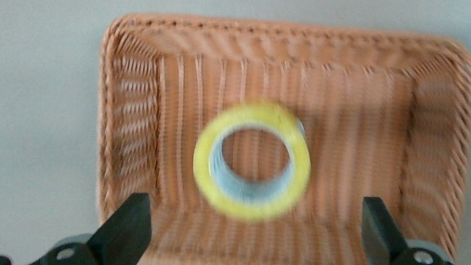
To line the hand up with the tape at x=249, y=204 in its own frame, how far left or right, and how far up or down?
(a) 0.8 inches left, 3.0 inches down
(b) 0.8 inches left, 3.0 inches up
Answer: a
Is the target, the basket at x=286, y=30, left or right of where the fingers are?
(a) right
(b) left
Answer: a
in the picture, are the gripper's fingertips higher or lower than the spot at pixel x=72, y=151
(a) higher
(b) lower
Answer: b
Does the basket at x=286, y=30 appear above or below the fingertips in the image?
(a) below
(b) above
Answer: b
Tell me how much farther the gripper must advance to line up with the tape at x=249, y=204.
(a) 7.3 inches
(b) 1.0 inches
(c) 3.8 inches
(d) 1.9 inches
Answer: a
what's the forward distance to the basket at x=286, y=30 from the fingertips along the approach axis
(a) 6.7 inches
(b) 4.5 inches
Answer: a
